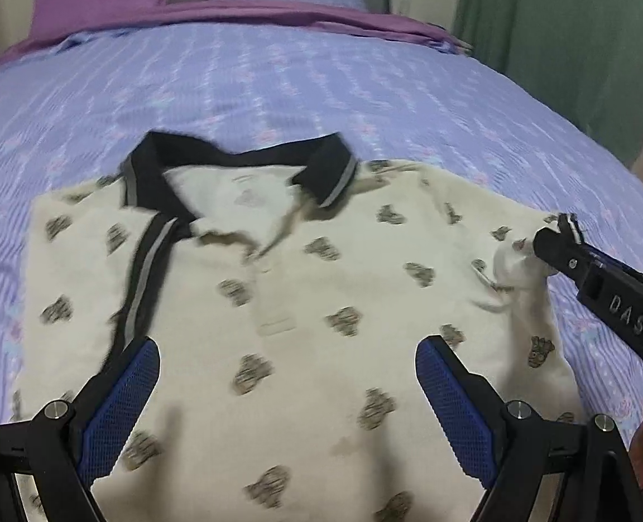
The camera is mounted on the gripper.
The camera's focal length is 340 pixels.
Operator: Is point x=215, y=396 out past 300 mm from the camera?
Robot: No.
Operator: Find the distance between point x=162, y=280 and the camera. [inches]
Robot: 7.7 in.
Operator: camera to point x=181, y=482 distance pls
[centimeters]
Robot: 12.7 cm.
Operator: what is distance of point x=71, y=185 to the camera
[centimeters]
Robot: 22.7 cm.
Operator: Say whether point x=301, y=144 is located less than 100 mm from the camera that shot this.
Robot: No.
